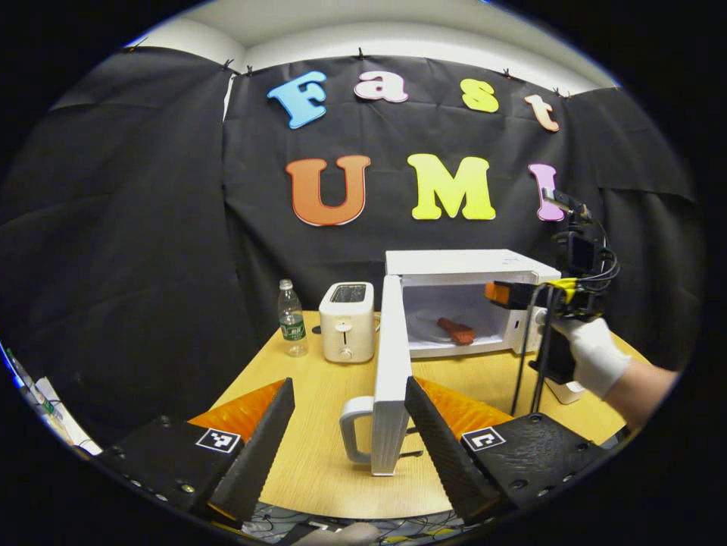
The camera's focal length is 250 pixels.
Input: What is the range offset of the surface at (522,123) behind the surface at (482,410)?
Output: 61.8 cm
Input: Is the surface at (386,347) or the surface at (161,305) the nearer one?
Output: The surface at (386,347)
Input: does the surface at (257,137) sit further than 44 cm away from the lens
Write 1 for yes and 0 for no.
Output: 1
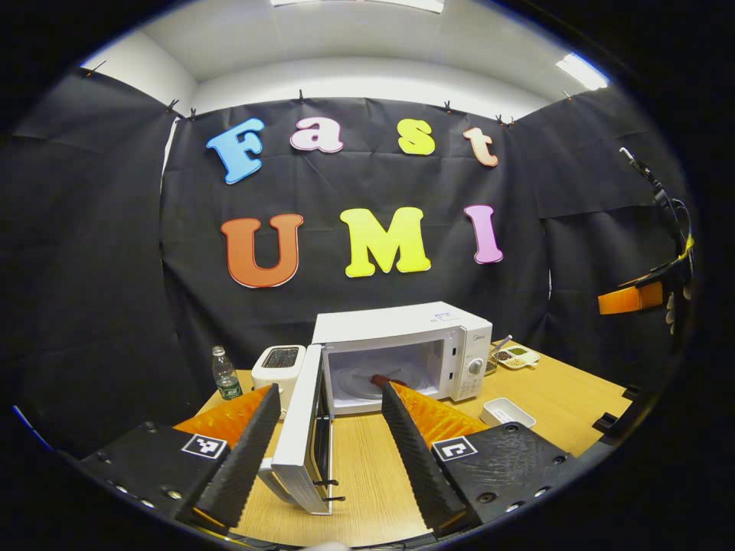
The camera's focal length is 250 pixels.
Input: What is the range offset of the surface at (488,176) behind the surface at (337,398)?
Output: 49.1 cm
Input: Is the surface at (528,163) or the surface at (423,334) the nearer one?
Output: The surface at (423,334)
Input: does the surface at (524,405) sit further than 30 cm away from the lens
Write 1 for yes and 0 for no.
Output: 1
